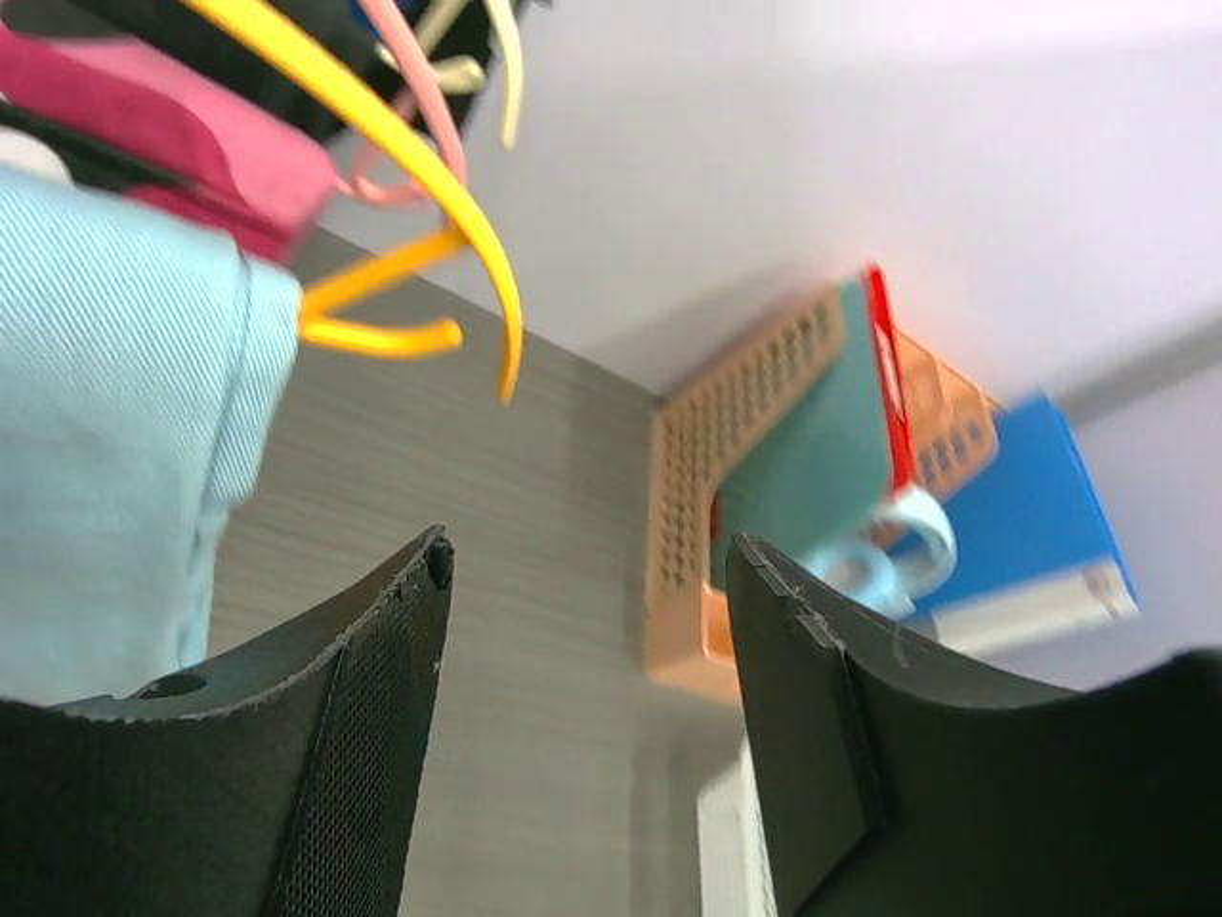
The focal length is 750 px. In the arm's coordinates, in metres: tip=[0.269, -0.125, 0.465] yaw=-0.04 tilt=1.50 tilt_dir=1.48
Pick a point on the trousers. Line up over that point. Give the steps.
Trousers: at (115, 421)
Going straight down, the gripper lands at: (157, 842)
Error right in the image ≈ -0.087 m
Error up in the image ≈ 0.028 m
Image right, in the arm's axes = (cos(yaw), sin(yaw)) = (cos(-0.04), sin(-0.04)) = (0.999, -0.040)
Image up, in the arm's axes = (-sin(yaw), cos(yaw)) = (0.040, 0.999)
Move = error right × image right + error up × image up = -0.087 × (0.999, -0.040) + 0.028 × (0.040, 0.999) = (-0.086, 0.031) m
Goal = tip + move = (0.269, -0.125) + (-0.086, 0.031) = (0.183, -0.094) m
Distance to move = √((-0.086)² + 0.031²) = 0.091 m
Lined up before moving (within 0.02 m)? 0.091 ≥ 0.02, so no
